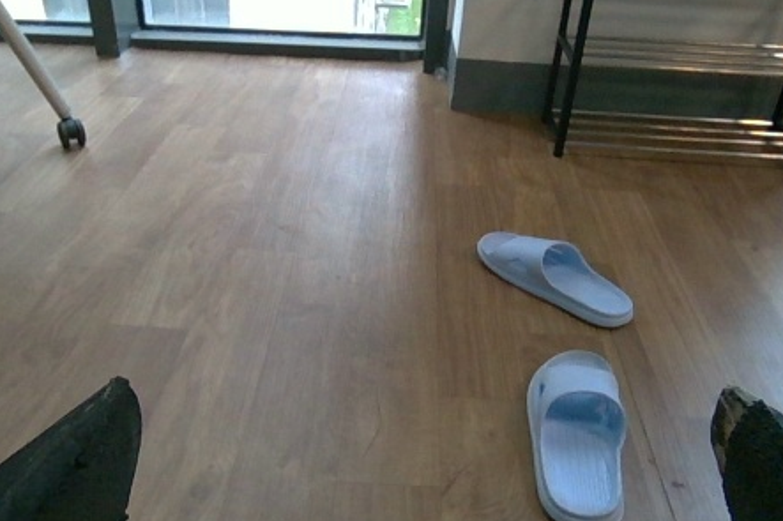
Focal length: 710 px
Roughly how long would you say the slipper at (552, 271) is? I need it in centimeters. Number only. 22.6
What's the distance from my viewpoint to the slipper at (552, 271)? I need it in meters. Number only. 0.968
